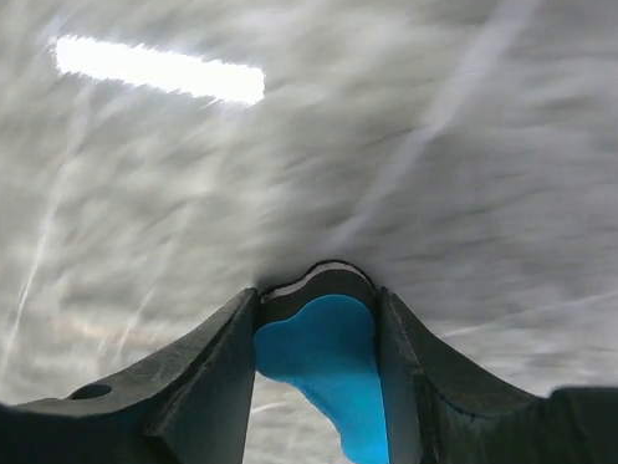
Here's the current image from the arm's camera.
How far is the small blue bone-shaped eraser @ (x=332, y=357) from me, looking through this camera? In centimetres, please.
13.6 centimetres.
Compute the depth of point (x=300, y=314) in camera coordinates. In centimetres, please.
13.3 centimetres or so.
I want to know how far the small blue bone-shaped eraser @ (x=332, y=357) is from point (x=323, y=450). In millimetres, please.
Straight line: 81 millimetres.
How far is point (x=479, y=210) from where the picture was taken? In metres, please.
It's 0.127 metres away.
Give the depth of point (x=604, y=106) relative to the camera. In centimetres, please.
I'd say 10.8 centimetres.
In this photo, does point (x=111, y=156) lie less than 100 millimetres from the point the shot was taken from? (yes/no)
No
